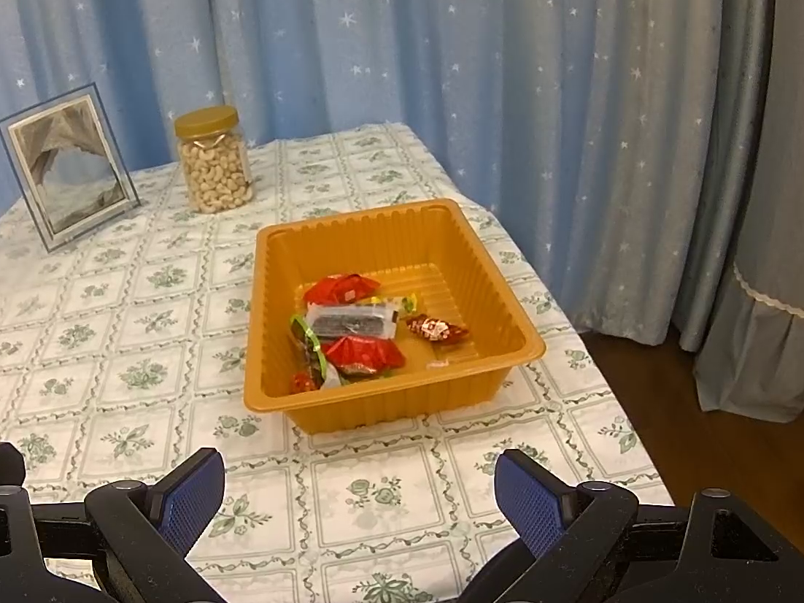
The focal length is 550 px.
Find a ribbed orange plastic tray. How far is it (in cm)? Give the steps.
Pixel: (515, 326)
Endpoints: (246, 339), (513, 292)
Size in pixels = √((513 − 246)² + (339 − 292)²) = 271 px
Real size ≈ 21.5 cm
Depth = focal length × real size / size in pixels = 550 × 21.5 / 271 = 43.6 cm
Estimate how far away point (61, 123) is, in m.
0.694
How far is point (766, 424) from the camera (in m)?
1.207
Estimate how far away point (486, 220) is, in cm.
65.7
